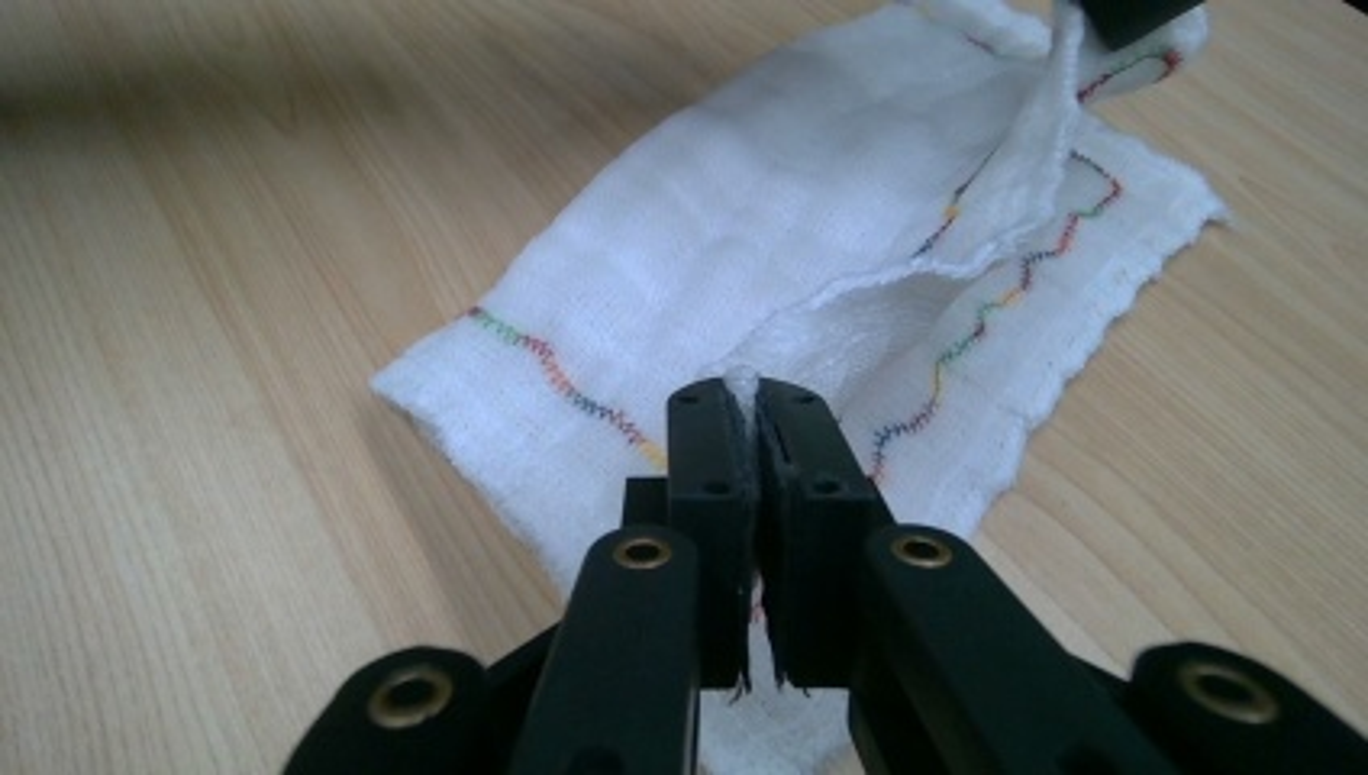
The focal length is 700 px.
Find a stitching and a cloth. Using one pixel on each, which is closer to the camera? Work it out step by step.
Stitching: pixel (898, 427), depth ≈ 18.8 cm
Cloth: pixel (882, 234), depth ≈ 21.5 cm
Comparison: 18.8 < 21.5
Answer: stitching
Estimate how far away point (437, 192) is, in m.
0.21
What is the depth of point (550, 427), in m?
0.17
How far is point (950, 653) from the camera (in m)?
0.06
